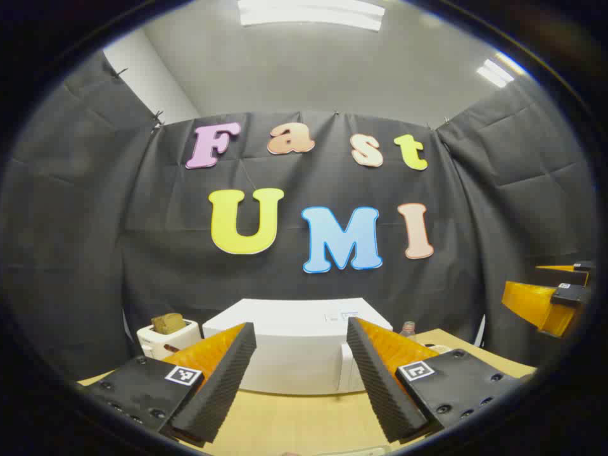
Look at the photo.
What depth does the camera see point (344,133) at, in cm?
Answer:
Approx. 106.7 cm
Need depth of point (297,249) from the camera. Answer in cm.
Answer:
Approx. 89.5 cm
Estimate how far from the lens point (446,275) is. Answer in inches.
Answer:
Approx. 32.3 in
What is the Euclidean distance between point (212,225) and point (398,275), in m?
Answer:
Approx. 0.910 m
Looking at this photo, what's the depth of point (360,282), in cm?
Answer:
Approx. 85.1 cm
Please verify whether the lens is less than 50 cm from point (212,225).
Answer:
No
